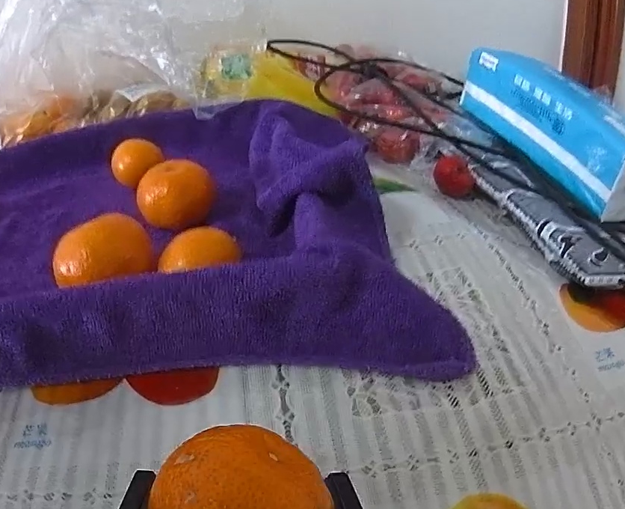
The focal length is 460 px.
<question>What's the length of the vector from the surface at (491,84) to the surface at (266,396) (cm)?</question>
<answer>Best guess: 28.8 cm.</answer>
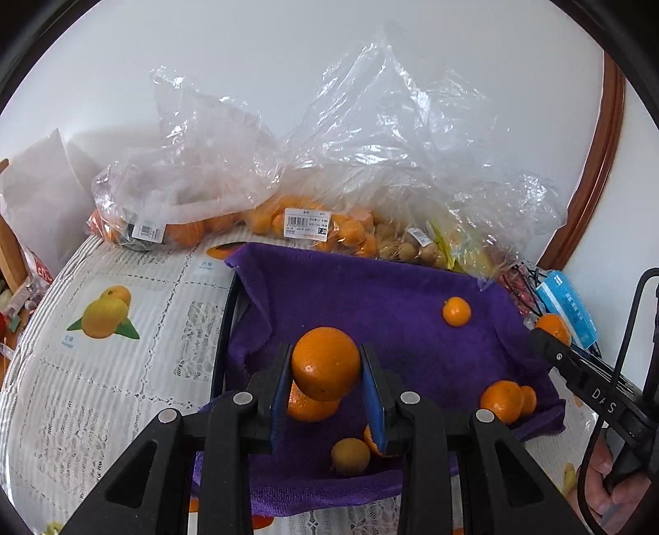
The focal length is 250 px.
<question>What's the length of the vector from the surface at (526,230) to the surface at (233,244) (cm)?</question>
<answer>Best guess: 30.6 cm.</answer>
